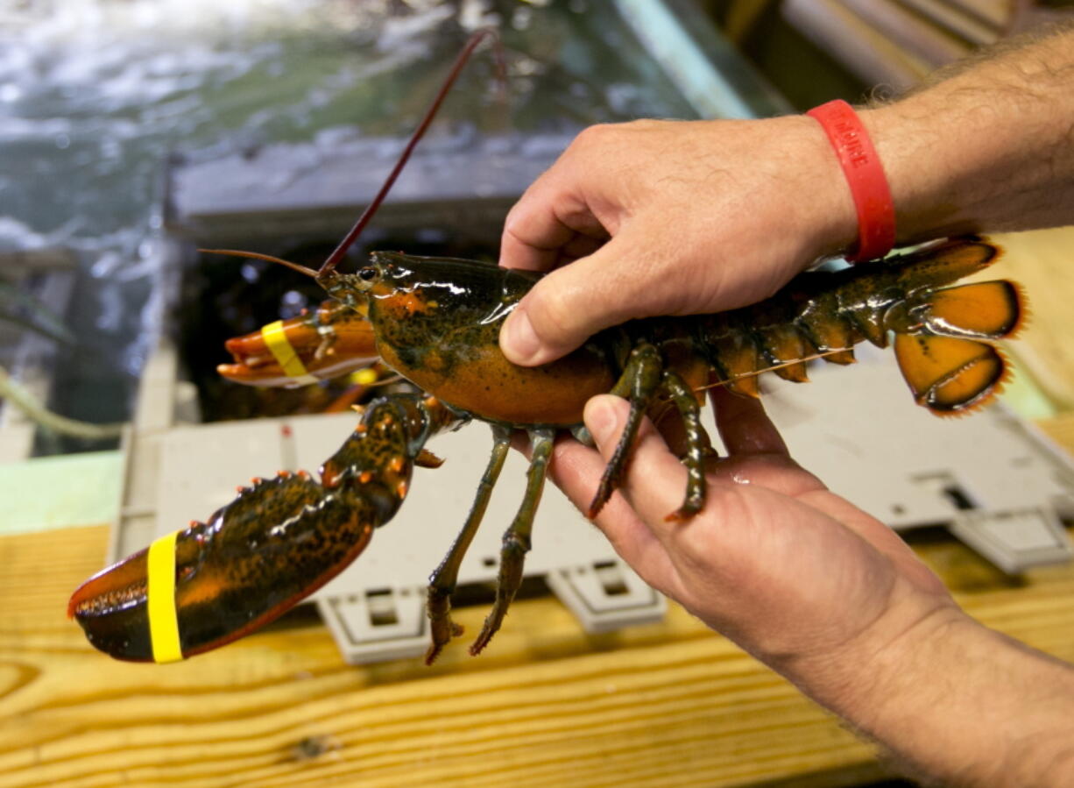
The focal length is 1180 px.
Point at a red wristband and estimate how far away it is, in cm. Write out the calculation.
Position in the image: (859, 179)
Opposite edges: (836, 99), (885, 254)
Apparent size = √((885 − 836)² + (254 − 99)²) = 163 px
Physical size ≈ 6.2 cm
Distance = focal length × physical size ÷ apparent size = 1180 × 6.2 ÷ 163 = 44.9 cm
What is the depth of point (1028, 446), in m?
0.643
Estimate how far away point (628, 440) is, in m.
0.433
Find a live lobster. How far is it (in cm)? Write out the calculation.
Position in the image: (507, 395)
Opposite edges: (75, 596), (990, 260)
Apparent size = √((990 − 75)² + (596 − 260)²) = 975 px
Physical size ≈ 39.2 cm
Distance = focal length × physical size ÷ apparent size = 1180 × 39.2 ÷ 975 = 47.4 cm
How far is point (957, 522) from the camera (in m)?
0.601
